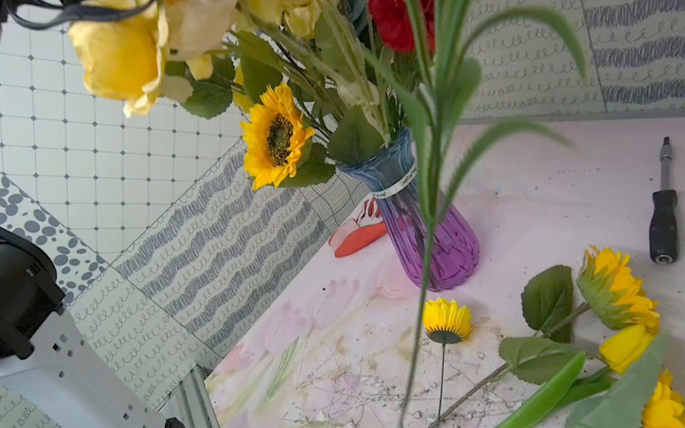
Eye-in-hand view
Operator: How far off is point column 484, row 266 from whoever took this picture? [cm]
Robot: 52 cm
Operator: Work out how much farther point column 69, row 257 lies from the camera than point column 139, row 414 does. [cm]
Robot: 23 cm
Operator: Guess how far point column 548, row 210 is from the lens. [cm]
Robot: 53 cm
Operator: If I drew a straight line from point column 284, row 315 to point column 69, row 257, how long would it be? [cm]
Robot: 38 cm
Operator: Estimate how far from the lens point column 141, row 150 is. [cm]
Robot: 66 cm
Operator: So how far away from us is point column 284, row 315 in this picture? [cm]
Robot: 71 cm
Operator: From the camera's point of view, is point column 289, row 322 more than 30 cm away? (yes/no)
Robot: Yes
